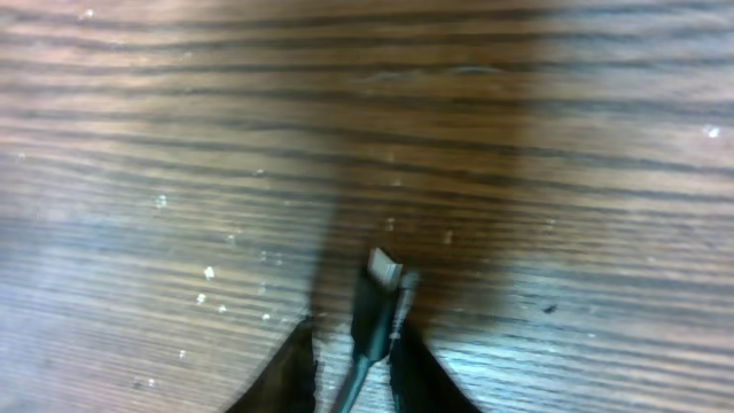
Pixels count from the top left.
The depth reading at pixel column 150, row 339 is 12 centimeters.
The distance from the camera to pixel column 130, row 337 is 12 centimeters.
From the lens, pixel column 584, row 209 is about 7 centimeters away.
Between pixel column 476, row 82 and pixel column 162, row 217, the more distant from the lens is pixel column 162, row 217.
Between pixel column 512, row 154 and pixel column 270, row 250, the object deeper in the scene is pixel column 270, row 250.
